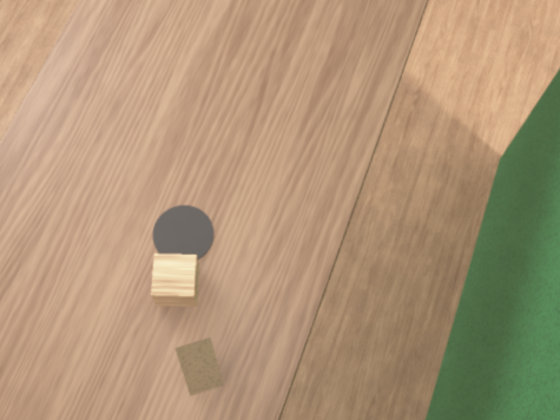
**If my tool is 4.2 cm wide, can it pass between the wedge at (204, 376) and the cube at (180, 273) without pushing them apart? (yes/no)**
Yes.

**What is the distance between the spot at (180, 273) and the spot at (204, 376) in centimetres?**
13.5

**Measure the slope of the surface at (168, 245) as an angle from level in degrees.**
0

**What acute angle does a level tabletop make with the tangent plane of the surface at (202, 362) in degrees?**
56

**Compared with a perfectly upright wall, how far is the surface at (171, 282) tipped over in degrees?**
90

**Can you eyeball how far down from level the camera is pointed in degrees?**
69

